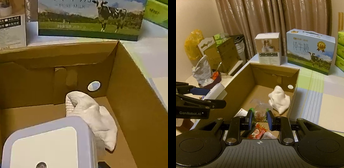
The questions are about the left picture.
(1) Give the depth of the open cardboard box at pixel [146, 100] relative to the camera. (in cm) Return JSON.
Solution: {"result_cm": 32.3}
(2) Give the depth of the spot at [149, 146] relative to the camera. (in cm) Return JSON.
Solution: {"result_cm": 32.3}
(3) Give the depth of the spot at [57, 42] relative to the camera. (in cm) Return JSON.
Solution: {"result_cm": 59.8}
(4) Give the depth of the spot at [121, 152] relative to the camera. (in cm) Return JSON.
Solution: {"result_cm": 37.9}
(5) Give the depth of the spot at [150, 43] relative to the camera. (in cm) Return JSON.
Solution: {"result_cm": 65.0}
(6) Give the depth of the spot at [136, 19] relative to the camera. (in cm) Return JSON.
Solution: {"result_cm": 59.9}
